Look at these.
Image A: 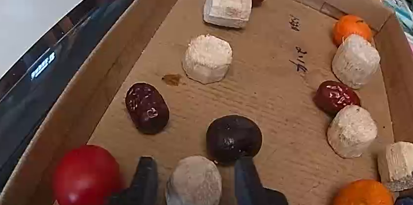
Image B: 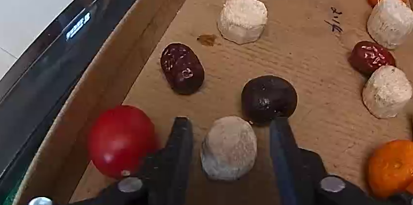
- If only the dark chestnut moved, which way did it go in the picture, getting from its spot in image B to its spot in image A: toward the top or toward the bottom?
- Toward the bottom.
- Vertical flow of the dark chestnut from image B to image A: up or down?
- Down.
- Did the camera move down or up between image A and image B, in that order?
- Down.
